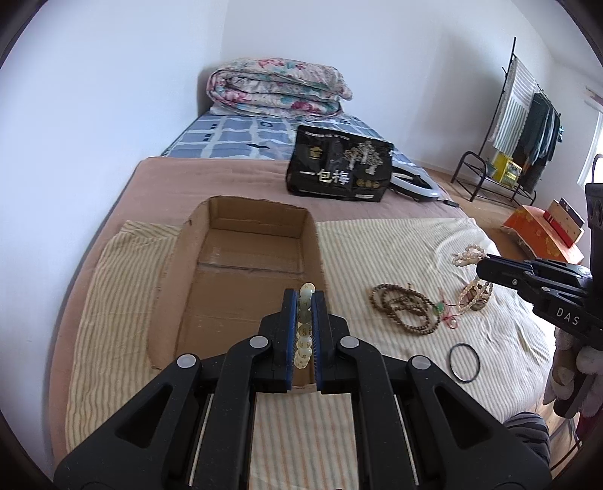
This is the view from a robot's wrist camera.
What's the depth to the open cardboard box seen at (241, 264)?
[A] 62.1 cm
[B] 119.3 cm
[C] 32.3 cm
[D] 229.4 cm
[C] 32.3 cm
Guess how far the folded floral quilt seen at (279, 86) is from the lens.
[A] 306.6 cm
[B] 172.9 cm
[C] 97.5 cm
[C] 97.5 cm
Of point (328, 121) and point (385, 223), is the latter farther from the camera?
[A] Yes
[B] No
[B] No
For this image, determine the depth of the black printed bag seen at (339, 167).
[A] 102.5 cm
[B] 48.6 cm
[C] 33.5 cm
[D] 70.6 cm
[B] 48.6 cm
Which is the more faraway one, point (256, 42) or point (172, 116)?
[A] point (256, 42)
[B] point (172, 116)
[A] point (256, 42)
